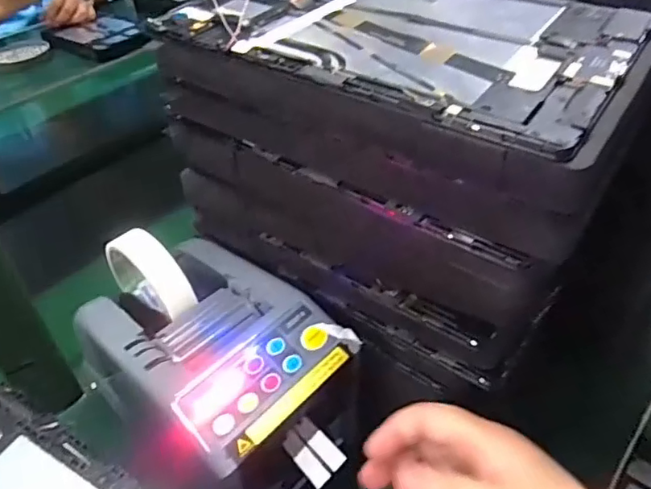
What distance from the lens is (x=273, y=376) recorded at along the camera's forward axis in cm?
32.0

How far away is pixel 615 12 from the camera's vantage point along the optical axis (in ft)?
0.957

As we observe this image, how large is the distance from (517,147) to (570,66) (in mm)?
67

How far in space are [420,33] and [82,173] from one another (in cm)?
69.2

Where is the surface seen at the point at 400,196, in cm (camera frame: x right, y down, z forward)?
(3.6, -2.3, 26.7)

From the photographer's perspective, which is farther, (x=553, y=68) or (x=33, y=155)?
(x=33, y=155)

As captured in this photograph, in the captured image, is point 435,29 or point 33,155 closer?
point 435,29

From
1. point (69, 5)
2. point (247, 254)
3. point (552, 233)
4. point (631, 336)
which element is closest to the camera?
point (552, 233)

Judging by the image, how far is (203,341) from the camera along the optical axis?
13.66 inches

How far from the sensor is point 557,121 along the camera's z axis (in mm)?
217

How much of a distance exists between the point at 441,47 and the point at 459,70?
27mm

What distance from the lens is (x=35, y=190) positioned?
0.796 m

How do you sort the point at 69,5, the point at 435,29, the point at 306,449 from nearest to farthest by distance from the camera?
the point at 435,29, the point at 306,449, the point at 69,5

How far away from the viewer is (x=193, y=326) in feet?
1.166

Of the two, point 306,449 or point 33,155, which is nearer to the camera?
point 306,449

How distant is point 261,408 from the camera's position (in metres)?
0.309

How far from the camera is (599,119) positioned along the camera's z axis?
0.224 metres

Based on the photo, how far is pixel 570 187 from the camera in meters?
0.209

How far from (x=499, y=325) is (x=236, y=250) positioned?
188 millimetres

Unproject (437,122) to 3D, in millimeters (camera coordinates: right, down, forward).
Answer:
(46, -50, 228)

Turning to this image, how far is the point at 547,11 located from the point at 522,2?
20 millimetres

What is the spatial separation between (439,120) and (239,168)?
0.486 ft

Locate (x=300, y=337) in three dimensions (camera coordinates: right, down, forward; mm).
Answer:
(-15, 55, 336)
